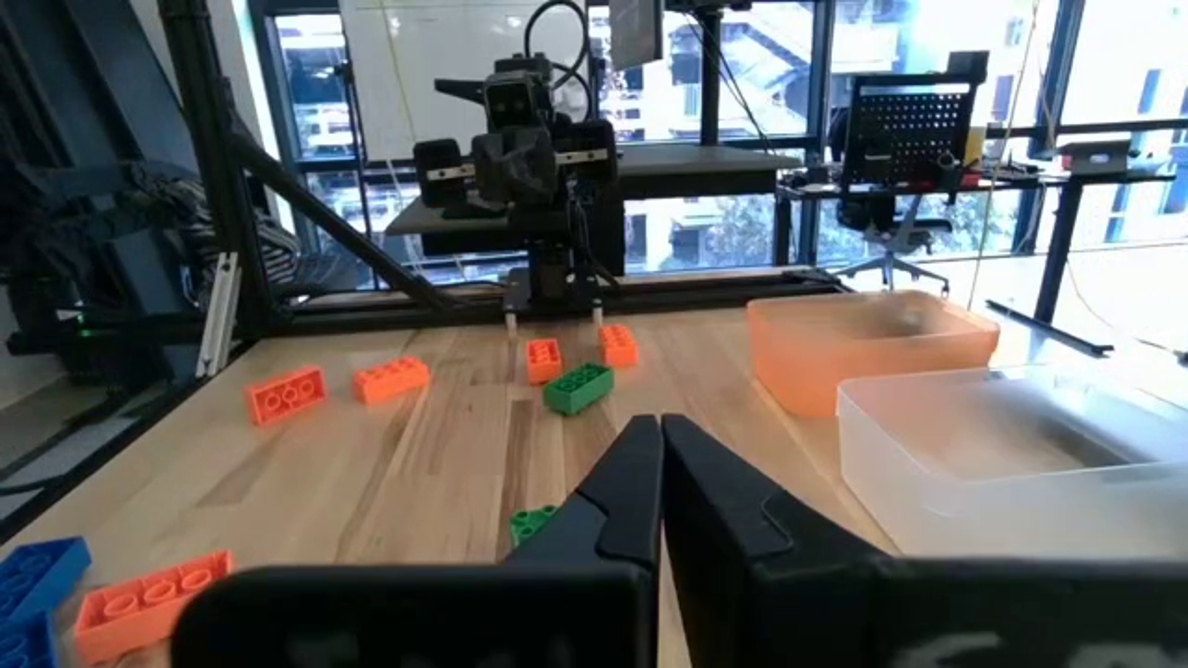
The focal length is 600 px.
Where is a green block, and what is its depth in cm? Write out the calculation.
Location: (583, 386)
Opposite edges: (549, 406), (610, 370)
Apparent span = √((610 - 549)² + (406 - 370)²) = 71 px
Physical span ≈ 6.4 cm
Depth = focal length × physical span / apparent span = 600 × 6.4 / 71 = 54.1 cm
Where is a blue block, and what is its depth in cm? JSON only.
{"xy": [43, 566], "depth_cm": 32.2}
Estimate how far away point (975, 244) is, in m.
3.591
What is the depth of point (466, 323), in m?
0.747
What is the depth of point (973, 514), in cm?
30.0
